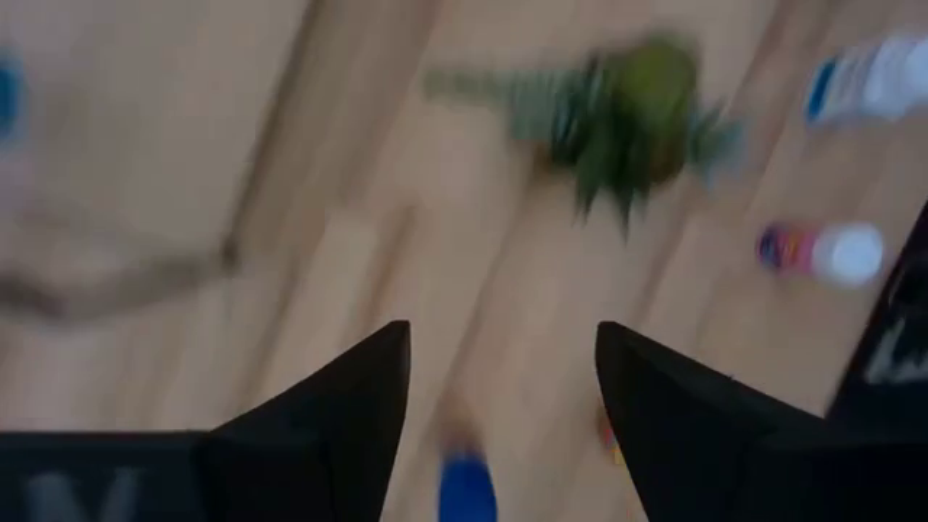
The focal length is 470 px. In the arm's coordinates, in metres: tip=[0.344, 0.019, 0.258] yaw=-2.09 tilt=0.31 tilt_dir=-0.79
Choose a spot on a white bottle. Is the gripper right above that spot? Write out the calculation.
White bottle: pixel (872, 80)
Spot straight below the gripper: (452, 271)
Offset right in the picture ≈ 0.292 m
Offset up in the picture ≈ 0.137 m
Picture right, in the arm's axes = (cos(yaw), sin(yaw)) = (cos(-2.09), sin(-2.09)) = (-0.496, -0.868)
Picture up, in the arm's axes = (-sin(yaw), cos(yaw)) = (0.868, -0.496)
Move = offset right × picture right + offset up × picture up = 0.292 × (-0.496, -0.868) + 0.137 × (0.868, -0.496) = (-0.026, -0.321) m
Target = tip + move = (0.344, 0.019) + (-0.026, -0.321) = (0.318, -0.302) m
Distance to move = √((-0.026)² + (-0.321)²) = 0.322 m
Lined up (within 0.02 m)? 0.322 ≥ 0.02, so no
